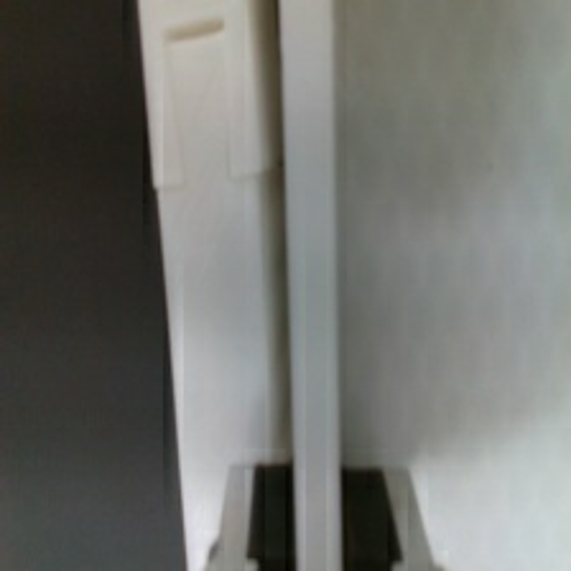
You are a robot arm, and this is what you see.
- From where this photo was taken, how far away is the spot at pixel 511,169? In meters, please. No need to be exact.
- 0.07 meters
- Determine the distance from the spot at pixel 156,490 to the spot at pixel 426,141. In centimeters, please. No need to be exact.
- 9 centimeters
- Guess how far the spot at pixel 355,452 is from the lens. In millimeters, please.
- 83 millimeters
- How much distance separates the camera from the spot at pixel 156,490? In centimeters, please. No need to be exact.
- 12 centimeters
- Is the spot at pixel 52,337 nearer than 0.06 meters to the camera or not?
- No
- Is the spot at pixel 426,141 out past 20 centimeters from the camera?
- No
